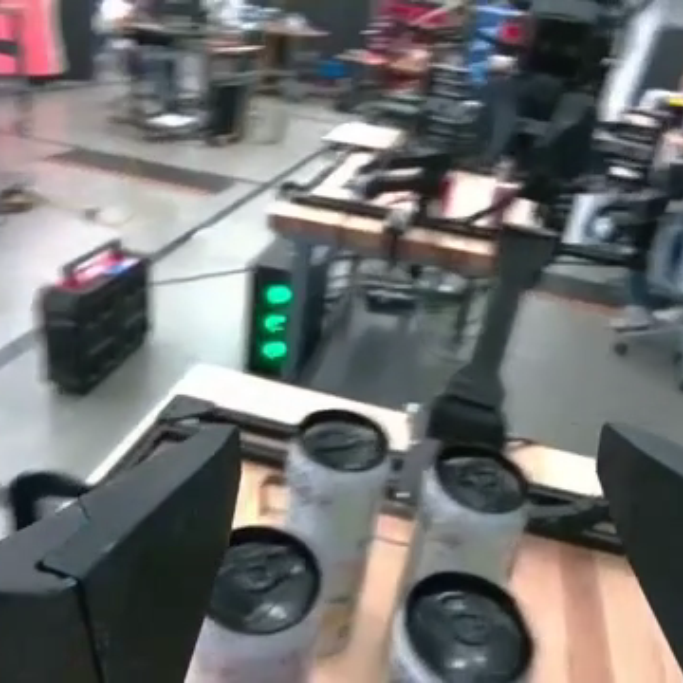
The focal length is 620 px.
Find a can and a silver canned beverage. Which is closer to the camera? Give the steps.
Can: at (461, 632), depth: about 24.1 cm
Silver canned beverage: at (473, 484), depth: about 32.4 cm
Comparison: 24.1 < 32.4
Closer to the camera: can
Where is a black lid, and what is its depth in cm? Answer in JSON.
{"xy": [266, 581], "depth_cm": 24.9}
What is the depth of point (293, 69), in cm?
567.5
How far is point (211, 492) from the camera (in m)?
0.091
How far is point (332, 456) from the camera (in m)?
0.327
